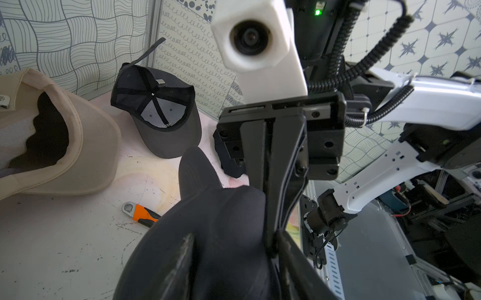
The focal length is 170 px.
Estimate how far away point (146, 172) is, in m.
0.41
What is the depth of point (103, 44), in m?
0.47
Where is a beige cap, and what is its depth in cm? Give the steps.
Position in the image: (82, 172)
Edges: (60, 87), (60, 194)
Apparent span = 194 - 87 = 107 px
Actual span ≈ 18.5 cm
Distance = focal length × actual span / apparent span = 170 × 18.5 / 107 = 29.4 cm
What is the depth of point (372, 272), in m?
0.54
